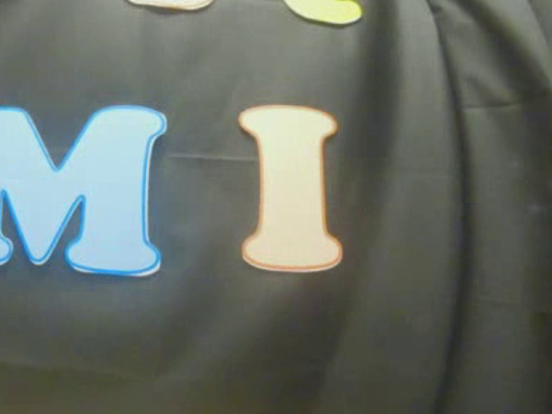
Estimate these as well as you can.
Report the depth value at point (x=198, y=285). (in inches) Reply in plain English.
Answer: Roughly 27.2 inches.
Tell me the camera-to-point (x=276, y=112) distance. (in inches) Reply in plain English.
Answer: The depth is 31.1 inches.
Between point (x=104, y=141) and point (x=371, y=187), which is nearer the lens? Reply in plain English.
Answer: That's point (x=104, y=141).
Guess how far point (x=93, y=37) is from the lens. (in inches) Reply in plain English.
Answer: Point (x=93, y=37) sits about 28.9 inches away.
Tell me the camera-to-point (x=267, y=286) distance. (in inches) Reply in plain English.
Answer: Approximately 28.3 inches.
